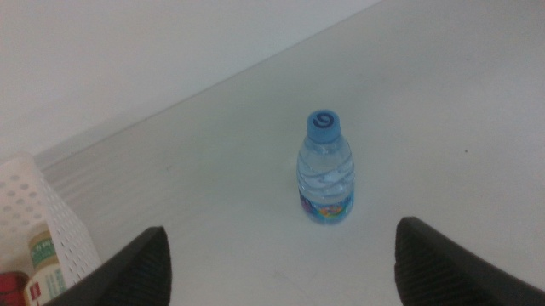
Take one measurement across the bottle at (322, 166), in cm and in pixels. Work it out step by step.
Real size ≈ 6.0 cm
Edges: (297, 169), (353, 164)
Size in pixels = √((353 - 297)² + (169 - 164)²) = 56 px
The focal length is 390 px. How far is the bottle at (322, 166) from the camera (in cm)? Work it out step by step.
Depth = focal length × real size / size in pixels = 390 × 6.0 / 56 = 41.8 cm
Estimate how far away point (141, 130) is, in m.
0.627
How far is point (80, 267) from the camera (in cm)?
37.4
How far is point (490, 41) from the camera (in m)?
0.616
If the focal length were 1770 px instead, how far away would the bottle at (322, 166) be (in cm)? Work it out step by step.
Depth = focal length × real size / size in pixels = 1770 × 6.0 / 56 = 189.6 cm
